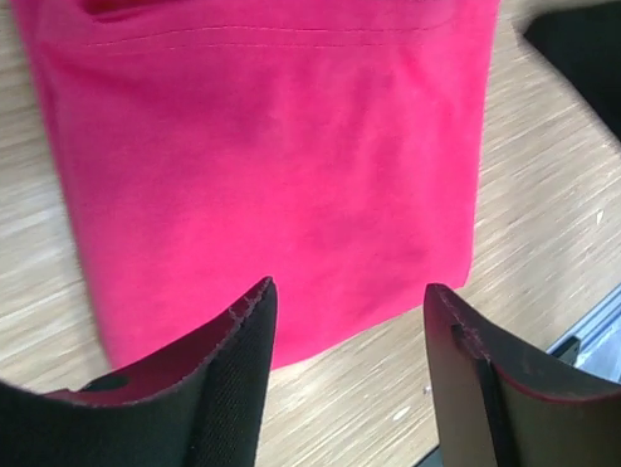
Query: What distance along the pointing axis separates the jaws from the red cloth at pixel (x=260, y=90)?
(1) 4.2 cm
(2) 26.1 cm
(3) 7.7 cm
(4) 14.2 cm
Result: 3
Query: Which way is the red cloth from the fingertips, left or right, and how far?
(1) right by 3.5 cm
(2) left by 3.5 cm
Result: 2
